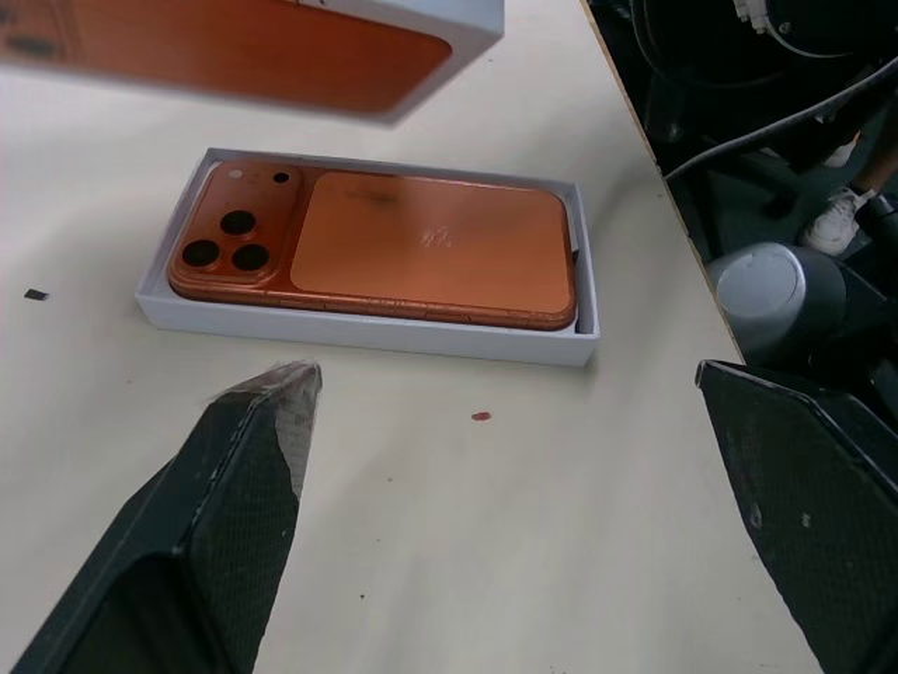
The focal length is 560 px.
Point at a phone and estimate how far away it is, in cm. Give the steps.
Location: (278, 235)
Opposite edges: (186, 226), (572, 261)
Size in pixels = √((572 − 186)² + (261 − 226)²) = 388 px
Physical size ≈ 15.4 cm
Distance from the camera = focal length × physical size ÷ size in pixels = 560 × 15.4 ÷ 388 = 22.2 cm
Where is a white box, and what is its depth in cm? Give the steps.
Location: (170, 312)
Opposite edges: (162, 236), (593, 274)
Size in pixels = √((593 − 162)² + (274 − 236)²) = 433 px
Physical size ≈ 17.3 cm
Distance from the camera = focal length × physical size ÷ size in pixels = 560 × 17.3 ÷ 433 = 22.4 cm
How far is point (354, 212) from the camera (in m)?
0.23
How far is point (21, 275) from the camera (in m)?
0.23
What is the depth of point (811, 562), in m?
0.07
